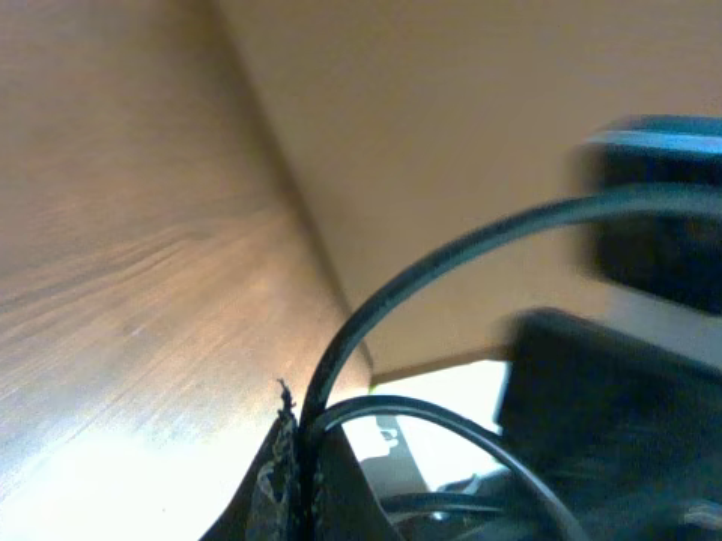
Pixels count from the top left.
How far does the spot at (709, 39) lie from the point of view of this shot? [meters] 0.743 m
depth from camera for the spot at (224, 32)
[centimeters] 79.5 cm
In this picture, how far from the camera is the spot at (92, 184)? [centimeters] 36.8 cm
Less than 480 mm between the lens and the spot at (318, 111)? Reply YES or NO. NO
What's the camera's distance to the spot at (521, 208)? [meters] 0.846 m
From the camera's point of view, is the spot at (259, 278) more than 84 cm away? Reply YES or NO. NO
